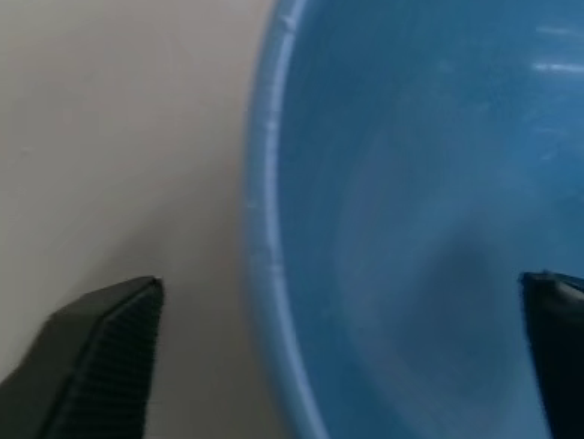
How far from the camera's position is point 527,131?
12.9cm

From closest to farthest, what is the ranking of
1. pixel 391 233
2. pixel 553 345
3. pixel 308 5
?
pixel 308 5 → pixel 553 345 → pixel 391 233

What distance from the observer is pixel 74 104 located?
0.107m

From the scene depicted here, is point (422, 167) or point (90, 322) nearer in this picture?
point (90, 322)

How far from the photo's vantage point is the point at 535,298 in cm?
9.5

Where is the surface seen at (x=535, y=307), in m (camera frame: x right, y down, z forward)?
(0.039, 0.014, 0.094)

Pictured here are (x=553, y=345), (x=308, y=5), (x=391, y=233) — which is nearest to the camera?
(x=308, y=5)

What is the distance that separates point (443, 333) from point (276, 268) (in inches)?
2.46

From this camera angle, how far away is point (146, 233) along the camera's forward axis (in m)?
0.105

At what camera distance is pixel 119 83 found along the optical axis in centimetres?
11.0

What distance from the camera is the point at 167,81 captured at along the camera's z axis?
0.111 meters

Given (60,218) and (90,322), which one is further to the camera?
(60,218)

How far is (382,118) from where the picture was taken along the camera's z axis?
0.109m

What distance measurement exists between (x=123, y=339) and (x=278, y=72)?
4.2 centimetres

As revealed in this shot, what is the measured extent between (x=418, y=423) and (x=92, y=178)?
73 millimetres

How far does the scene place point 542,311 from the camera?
0.092m

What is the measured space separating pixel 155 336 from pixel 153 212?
0.025 m

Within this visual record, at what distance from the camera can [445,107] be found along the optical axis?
4.63 inches

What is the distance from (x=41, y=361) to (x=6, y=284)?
0.112ft

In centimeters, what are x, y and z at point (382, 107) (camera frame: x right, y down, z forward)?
(1.6, -2.0, 10.8)

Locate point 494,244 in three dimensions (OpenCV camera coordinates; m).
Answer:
(0.043, 0.005, 0.126)
